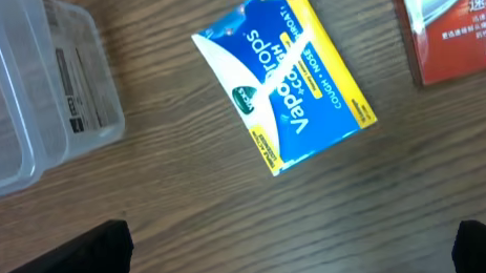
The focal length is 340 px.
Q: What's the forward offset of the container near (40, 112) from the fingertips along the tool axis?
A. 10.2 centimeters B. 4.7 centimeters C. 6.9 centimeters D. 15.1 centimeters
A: A. 10.2 centimeters
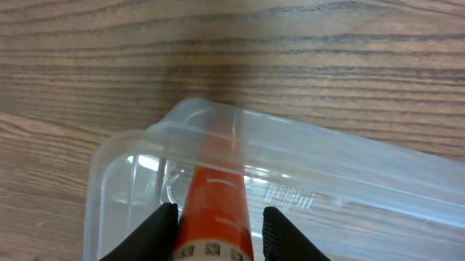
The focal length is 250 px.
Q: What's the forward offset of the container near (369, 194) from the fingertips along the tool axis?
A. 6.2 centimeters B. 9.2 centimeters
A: B. 9.2 centimeters
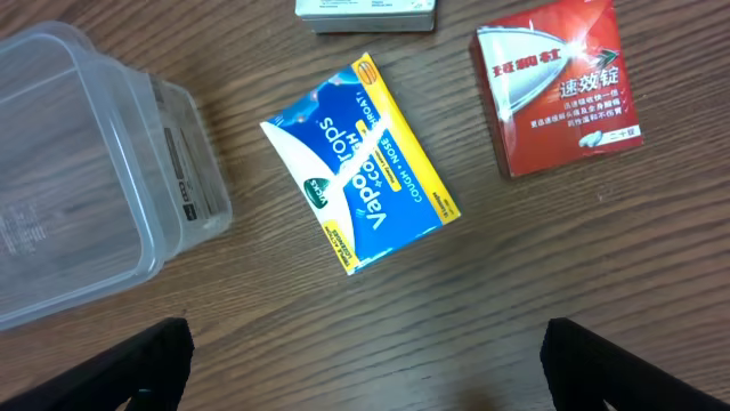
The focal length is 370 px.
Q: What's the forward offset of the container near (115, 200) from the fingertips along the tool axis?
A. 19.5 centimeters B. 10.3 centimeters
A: A. 19.5 centimeters
